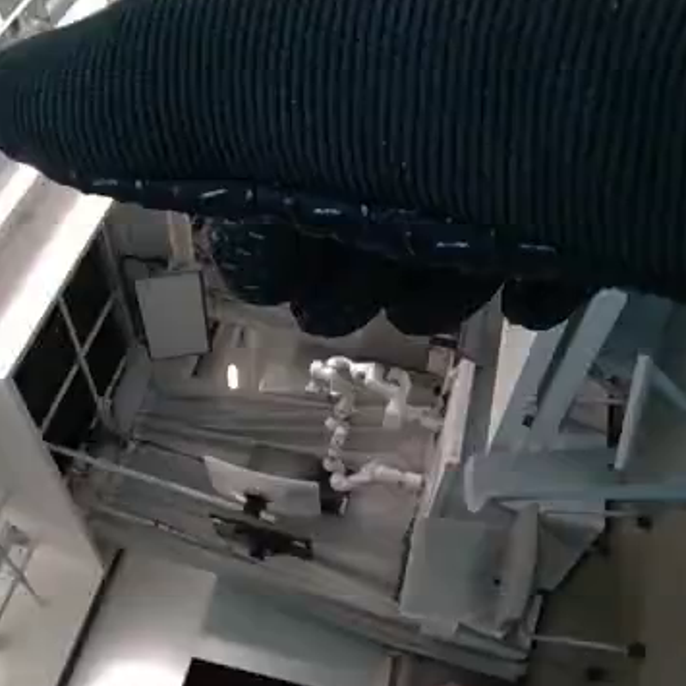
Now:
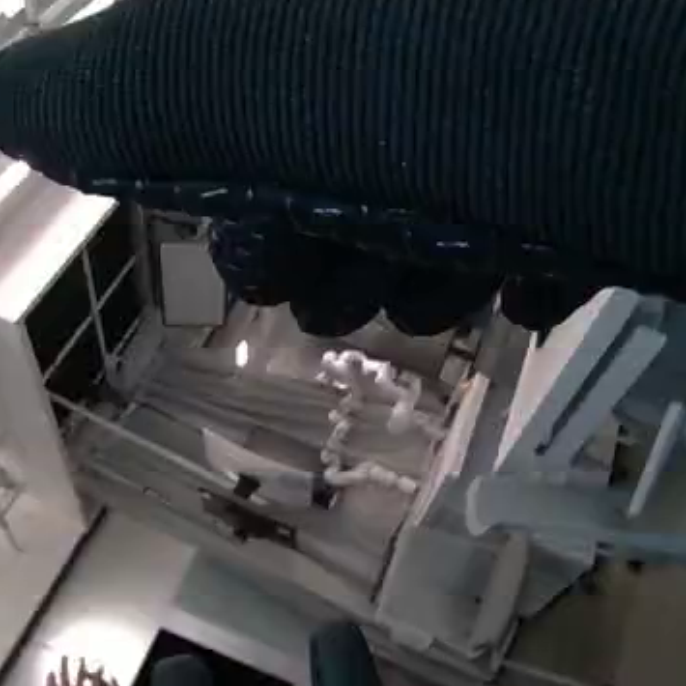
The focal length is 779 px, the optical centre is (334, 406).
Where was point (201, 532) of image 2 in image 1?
[219, 557]
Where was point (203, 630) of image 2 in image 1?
[236, 654]
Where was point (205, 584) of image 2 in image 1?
[231, 609]
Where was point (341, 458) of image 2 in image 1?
[344, 464]
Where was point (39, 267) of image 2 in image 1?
[19, 323]
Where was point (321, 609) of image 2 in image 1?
[348, 616]
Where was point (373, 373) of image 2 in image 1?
[362, 375]
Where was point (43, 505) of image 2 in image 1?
[59, 555]
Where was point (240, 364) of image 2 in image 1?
[232, 387]
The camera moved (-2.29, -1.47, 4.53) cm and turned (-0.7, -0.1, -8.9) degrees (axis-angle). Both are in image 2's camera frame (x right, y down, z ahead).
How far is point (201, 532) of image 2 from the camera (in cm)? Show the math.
Match in image 1: (219, 557)
Lens distortion: small
Corrected for the turn = (219, 557) rotated by (0.7, 0.1, 8.9) degrees = (199, 528)
Parallax in y = 528 − 532 = -4 px, too small to triangulate
Depth ≈ 449.0 cm
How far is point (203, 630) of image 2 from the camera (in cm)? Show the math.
Match in image 1: (236, 654)
Lens distortion: small
Corrected for the turn = (236, 654) rotated by (0.7, 0.1, 8.9) degrees = (201, 626)
Parallax in y = 626 − 630 = -4 px, too small to triangulate
Depth ≈ 436.5 cm
